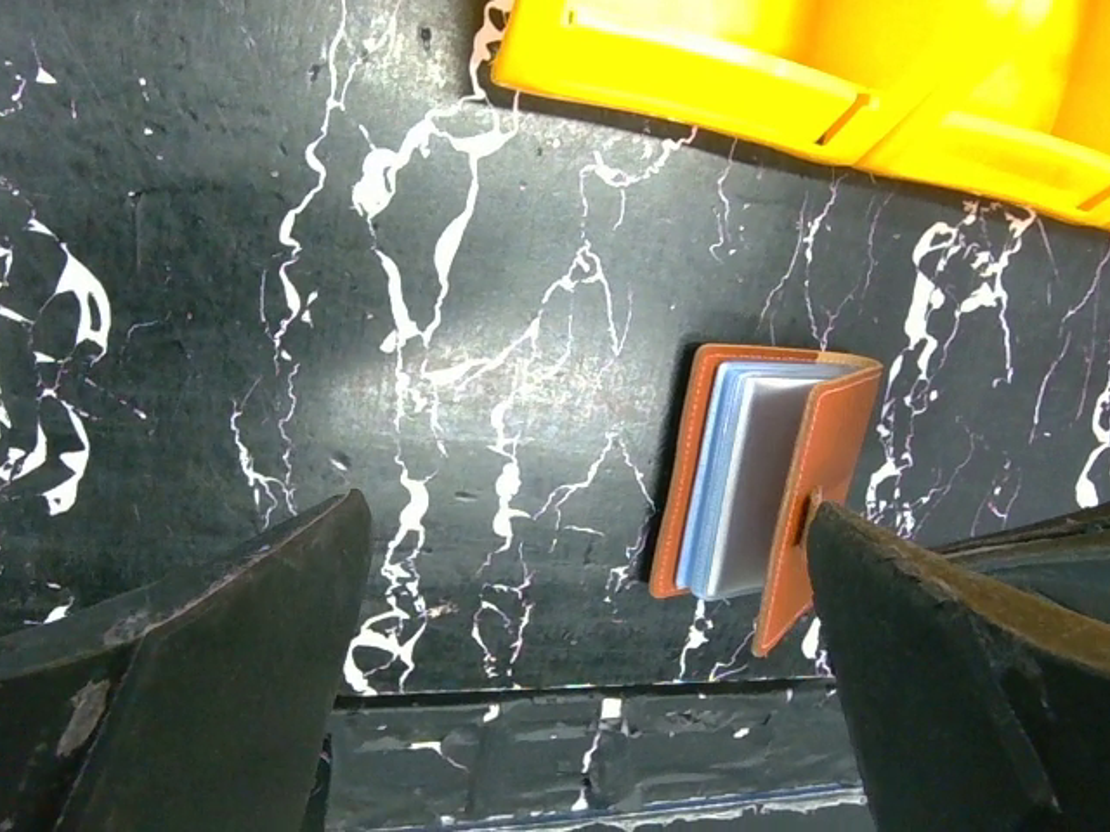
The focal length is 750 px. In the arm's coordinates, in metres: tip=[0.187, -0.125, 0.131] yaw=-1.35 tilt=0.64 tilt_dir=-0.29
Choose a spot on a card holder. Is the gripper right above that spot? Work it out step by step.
Card holder: at (816, 472)
Spot straight below the gripper: (468, 369)
Offset right in the picture ≈ 0.119 m
Offset up in the picture ≈ -0.041 m
Picture right, in the arm's axes = (cos(yaw), sin(yaw)) = (cos(-1.35), sin(-1.35)) = (0.219, -0.976)
Picture up, in the arm's axes = (-sin(yaw), cos(yaw)) = (0.976, 0.219)
Move = offset right * picture right + offset up * picture up = 0.119 * (0.219, -0.976) + (-0.041) * (0.976, 0.219) = (-0.014, -0.125) m
Target = tip + move = (0.187, -0.125) + (-0.014, -0.125) = (0.173, -0.250) m
Distance to move = sqrt((-0.014)^2 + (-0.125)^2) = 0.126 m
Lined up (within 0.02 m)? 0.126 >= 0.02, so no
